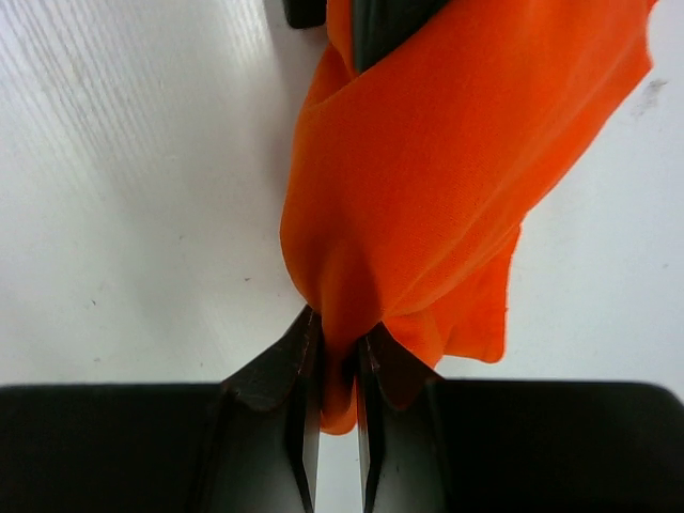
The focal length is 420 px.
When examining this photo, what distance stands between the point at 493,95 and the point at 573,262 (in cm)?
19.9

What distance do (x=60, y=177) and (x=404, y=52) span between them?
5.84 inches

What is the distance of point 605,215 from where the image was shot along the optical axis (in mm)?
267

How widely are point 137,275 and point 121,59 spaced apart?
0.315 feet

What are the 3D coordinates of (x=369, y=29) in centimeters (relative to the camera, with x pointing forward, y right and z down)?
(10.1, 0.8, -5.5)

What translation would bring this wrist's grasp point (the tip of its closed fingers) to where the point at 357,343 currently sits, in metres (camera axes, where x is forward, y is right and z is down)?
(-0.037, 0.005, 0.003)

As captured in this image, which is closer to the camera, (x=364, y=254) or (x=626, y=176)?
(x=364, y=254)

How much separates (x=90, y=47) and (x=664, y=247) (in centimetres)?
36.3

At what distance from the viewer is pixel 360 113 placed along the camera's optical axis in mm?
120

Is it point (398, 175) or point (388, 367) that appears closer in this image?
point (388, 367)

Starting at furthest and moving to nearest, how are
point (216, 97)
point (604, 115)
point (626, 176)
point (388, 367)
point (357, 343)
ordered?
point (626, 176) → point (604, 115) → point (216, 97) → point (357, 343) → point (388, 367)

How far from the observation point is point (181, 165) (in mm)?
184

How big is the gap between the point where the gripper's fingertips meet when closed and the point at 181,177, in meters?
0.096

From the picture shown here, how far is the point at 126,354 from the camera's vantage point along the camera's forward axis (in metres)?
0.221

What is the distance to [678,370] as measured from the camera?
385 millimetres

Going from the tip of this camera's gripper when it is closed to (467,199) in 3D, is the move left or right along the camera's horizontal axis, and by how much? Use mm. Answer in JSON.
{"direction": "right", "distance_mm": 40}

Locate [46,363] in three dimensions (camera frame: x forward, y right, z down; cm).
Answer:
(21.2, -14.8, 5.6)

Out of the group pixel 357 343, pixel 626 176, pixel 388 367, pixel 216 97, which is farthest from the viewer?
pixel 626 176

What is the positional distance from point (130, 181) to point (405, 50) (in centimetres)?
13.0

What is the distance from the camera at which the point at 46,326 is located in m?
0.203

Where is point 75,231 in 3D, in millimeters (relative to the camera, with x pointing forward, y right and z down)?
(185, -117, -10)

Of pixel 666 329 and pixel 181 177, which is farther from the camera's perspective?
pixel 666 329

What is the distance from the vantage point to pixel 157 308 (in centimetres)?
21.3

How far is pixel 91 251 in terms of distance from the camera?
19.1 centimetres

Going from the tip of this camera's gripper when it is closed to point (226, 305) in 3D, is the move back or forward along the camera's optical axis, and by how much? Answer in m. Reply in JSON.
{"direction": "forward", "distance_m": 0.074}

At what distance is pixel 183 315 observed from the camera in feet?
0.719

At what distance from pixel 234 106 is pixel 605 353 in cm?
33.9
